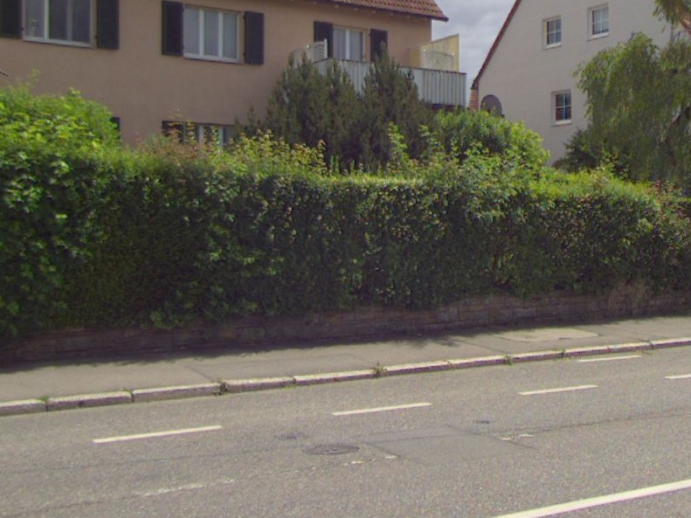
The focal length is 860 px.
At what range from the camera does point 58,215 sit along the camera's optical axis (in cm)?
943

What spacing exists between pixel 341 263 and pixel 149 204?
104 inches

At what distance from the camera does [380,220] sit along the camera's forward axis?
1164cm

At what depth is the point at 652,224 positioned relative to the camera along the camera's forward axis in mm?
14368

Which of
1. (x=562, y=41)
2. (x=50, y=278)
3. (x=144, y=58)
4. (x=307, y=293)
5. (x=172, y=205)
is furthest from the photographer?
(x=562, y=41)

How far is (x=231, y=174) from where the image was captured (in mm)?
10532

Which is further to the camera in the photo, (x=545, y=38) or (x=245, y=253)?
(x=545, y=38)

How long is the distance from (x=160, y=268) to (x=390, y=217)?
126 inches

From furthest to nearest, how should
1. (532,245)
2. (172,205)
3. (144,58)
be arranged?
(144,58)
(532,245)
(172,205)

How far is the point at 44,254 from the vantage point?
9436 mm

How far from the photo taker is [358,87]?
18.0 metres

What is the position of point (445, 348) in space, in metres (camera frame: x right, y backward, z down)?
(1.23, -10.45, 1.05)

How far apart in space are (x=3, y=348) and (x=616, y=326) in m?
8.22

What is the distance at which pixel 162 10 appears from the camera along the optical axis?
21085 mm

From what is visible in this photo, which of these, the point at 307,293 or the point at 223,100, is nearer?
the point at 307,293

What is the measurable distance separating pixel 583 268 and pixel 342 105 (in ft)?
18.4

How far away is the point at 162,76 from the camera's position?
21149 mm

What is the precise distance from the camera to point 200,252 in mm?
10382

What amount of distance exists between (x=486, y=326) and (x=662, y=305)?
4332mm

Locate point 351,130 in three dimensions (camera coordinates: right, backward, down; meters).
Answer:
(0.13, -16.23, -2.34)

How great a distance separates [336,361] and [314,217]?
79.1 inches

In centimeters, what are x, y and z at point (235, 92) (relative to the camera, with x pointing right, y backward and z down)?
(-281, -2211, -412)

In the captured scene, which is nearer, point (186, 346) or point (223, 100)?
point (186, 346)
